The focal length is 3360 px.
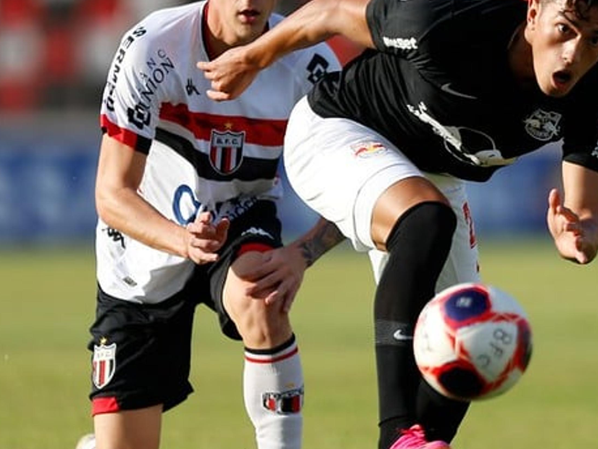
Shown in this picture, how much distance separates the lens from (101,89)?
2060 inches

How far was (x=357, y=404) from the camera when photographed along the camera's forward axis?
20.7 m

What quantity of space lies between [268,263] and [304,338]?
16.8 metres

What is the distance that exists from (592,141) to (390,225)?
0.98 m

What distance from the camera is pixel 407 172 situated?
36.3 feet

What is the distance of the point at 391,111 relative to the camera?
11774 millimetres

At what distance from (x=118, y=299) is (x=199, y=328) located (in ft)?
63.5

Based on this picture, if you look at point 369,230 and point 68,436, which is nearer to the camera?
point 369,230

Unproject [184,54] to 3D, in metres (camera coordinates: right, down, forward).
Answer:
(-0.42, -0.62, 12.36)

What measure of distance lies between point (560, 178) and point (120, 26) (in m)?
8.79

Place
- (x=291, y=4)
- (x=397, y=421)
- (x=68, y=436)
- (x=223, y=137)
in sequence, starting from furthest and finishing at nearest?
(x=291, y=4)
(x=68, y=436)
(x=223, y=137)
(x=397, y=421)

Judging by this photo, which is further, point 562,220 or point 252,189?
point 252,189

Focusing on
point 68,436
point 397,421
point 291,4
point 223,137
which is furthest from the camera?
point 291,4

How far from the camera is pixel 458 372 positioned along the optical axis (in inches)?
390

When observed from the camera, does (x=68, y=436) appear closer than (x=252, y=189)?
No

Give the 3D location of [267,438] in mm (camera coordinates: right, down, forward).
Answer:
(-110, 757, 11896)

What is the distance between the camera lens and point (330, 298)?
3570cm

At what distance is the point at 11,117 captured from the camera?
170 feet

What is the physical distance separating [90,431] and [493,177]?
1229 inches

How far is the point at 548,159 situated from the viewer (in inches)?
1866

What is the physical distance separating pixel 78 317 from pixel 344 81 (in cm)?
1922

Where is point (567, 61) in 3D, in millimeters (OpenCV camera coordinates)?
(841, -509, 10504)

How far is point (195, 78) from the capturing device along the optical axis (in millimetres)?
12333
